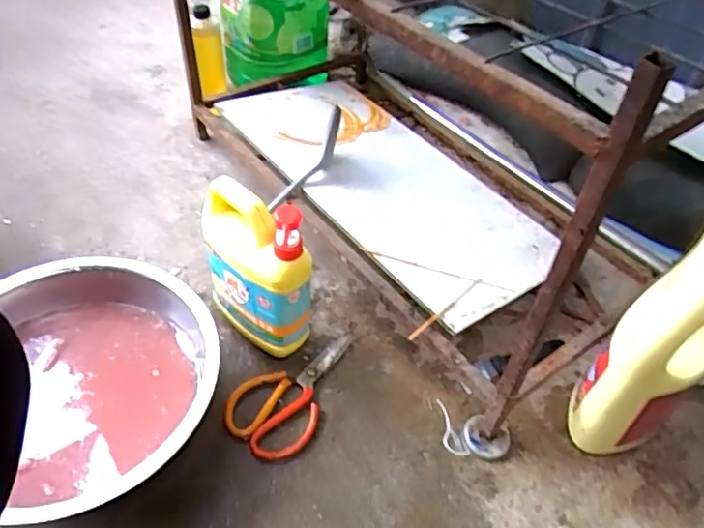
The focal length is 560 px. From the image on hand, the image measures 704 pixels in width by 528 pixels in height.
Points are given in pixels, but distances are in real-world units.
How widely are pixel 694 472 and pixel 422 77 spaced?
901 millimetres

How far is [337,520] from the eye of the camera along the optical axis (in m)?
0.618

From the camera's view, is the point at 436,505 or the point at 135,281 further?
the point at 135,281

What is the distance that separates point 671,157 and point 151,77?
1024mm

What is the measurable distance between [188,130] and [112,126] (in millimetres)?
147

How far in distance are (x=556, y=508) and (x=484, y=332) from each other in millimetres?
261

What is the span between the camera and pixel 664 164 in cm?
93.9

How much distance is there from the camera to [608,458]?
2.266 ft

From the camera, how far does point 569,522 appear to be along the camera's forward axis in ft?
2.084

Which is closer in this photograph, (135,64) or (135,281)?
(135,281)

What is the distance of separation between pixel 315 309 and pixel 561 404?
1.169 ft

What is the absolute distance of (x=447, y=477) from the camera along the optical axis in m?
0.661

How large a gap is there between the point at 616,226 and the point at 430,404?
0.447 m

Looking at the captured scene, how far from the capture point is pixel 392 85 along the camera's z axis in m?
1.213

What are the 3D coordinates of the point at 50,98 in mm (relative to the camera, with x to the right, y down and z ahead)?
(-583, -321, 1092)

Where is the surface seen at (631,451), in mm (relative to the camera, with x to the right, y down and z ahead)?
(347, 232, 699)

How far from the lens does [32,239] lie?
85.9 centimetres

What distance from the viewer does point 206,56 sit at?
103.7 cm

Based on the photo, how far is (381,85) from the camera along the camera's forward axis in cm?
121.5

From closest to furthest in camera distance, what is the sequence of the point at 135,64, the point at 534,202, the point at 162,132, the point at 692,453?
1. the point at 692,453
2. the point at 534,202
3. the point at 162,132
4. the point at 135,64

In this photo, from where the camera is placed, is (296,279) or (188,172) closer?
(296,279)

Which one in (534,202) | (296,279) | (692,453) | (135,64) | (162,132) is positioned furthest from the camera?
(135,64)

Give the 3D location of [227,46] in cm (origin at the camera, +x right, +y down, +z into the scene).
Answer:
(-24.6, -43.0, 111.8)
